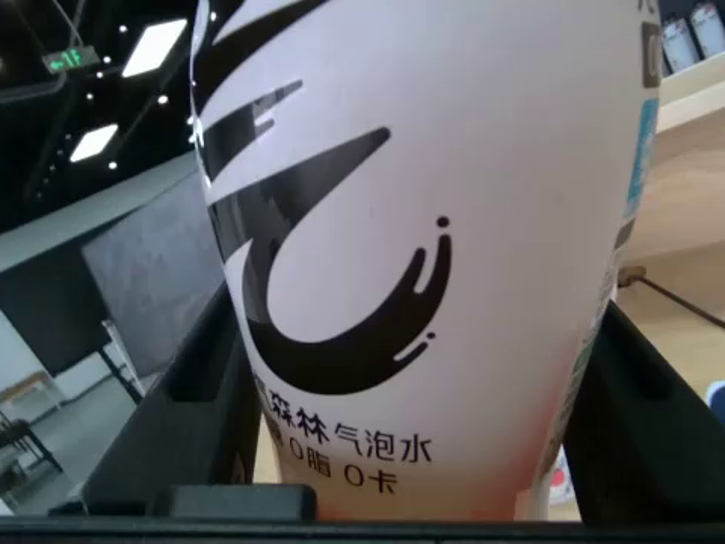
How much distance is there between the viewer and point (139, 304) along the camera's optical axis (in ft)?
3.15

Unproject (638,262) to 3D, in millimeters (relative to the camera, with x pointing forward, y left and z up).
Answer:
(565, -318, 11)

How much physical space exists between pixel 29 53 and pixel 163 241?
3419 mm

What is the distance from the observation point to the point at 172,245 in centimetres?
89.4

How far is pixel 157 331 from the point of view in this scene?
0.96 metres

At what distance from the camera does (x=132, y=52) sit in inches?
156.14

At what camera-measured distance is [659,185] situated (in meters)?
0.52

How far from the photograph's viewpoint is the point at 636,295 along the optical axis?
511 millimetres

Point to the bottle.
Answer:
(423, 241)

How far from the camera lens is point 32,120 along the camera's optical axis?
12.693 feet

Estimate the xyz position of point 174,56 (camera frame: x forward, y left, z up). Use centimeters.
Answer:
(432.9, 164.5, 188.8)

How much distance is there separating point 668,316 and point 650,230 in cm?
12.8

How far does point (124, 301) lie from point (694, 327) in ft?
3.07

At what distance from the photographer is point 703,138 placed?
1.560 ft
